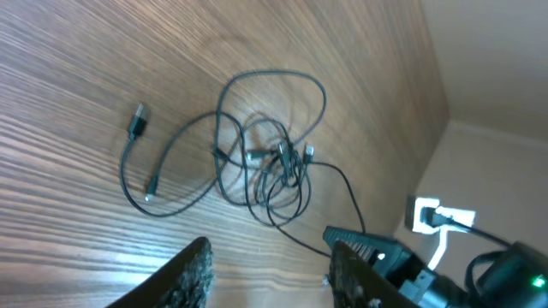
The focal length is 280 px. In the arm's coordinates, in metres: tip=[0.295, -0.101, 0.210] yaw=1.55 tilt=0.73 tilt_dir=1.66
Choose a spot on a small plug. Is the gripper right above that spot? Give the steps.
Small plug: pixel (139, 120)
Where the gripper would land: (108, 121)
Gap right in the picture ~ 0.027 m
Gap up in the picture ~ -0.003 m
Picture right, in the arm's axes = (cos(yaw), sin(yaw)) = (cos(1.55), sin(1.55)) = (0.021, 1.000)
Picture up, in the arm's axes = (-sin(yaw), cos(yaw)) = (-1.000, 0.021)
Move = gap right * picture right + gap up * picture up = 0.027 * (0.021, 1.000) + (-0.003) * (-1.000, 0.021) = (0.004, 0.027) m
New position = tip + move = (0.295, -0.101) + (0.004, 0.027) = (0.299, -0.074) m
Distance to move = sqrt(0.004**2 + 0.027**2) = 0.027 m
Lined up (within 0.02 m)? 0.027 >= 0.02, so no
